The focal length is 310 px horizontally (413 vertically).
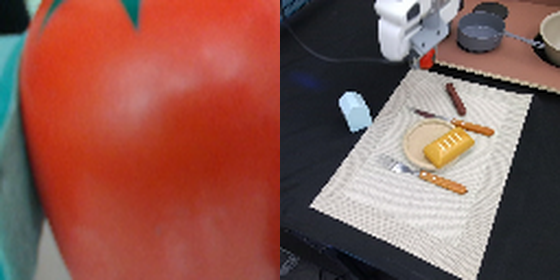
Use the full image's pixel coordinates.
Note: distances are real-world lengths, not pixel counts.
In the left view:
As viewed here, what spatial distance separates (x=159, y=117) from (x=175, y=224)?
15mm

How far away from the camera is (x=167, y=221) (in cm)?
5.6

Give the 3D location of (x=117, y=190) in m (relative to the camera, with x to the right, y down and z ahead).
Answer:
(-0.004, 0.007, 0.055)

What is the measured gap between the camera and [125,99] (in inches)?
2.01

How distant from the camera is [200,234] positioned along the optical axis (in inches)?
2.26

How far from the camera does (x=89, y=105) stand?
0.171ft

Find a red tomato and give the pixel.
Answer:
(169, 156)

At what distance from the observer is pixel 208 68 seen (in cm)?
5.0

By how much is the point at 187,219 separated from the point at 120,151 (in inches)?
0.60

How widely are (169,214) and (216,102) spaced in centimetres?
1.7

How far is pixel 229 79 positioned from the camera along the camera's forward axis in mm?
51

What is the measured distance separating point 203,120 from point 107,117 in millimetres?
16

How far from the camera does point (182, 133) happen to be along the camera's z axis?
51mm

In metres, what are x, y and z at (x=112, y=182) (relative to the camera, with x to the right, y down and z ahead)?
(-0.005, 0.006, 0.054)

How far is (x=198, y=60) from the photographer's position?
50mm
